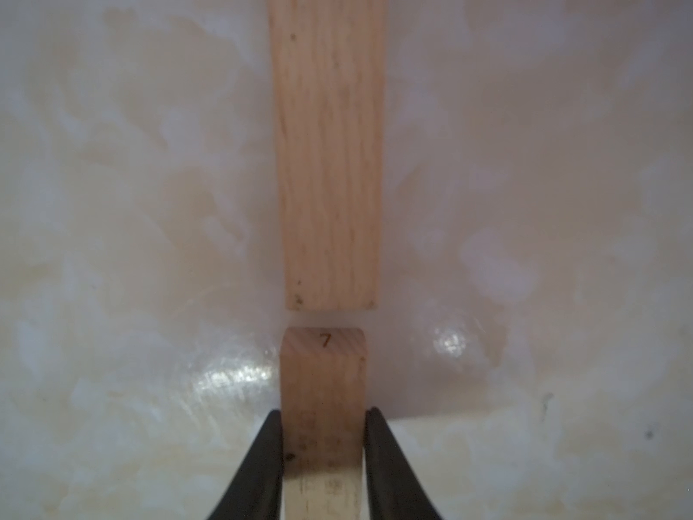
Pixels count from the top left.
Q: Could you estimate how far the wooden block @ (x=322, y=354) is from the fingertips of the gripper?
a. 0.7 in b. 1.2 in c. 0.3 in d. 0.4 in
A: b
